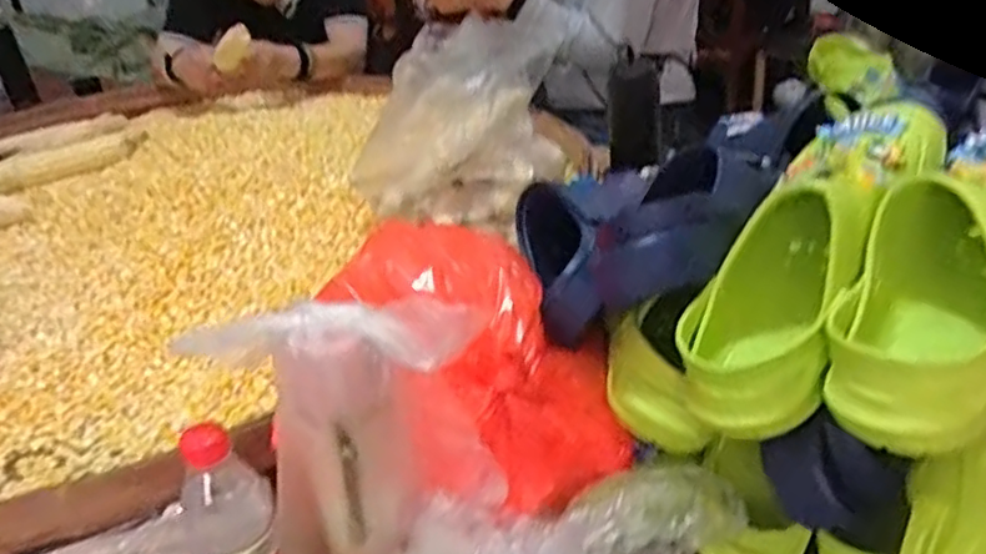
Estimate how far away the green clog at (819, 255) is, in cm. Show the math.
Edges: (893, 102), (724, 435)
Actual size ≈ 27.3 cm
Size in the image = √((893 - 724)² + (435 - 102)²) = 373 px
Focal length ≈ 770 px
Distance from the camera = focal length × actual size / size in the image = 770 × 27.3 / 373 = 56.4 cm
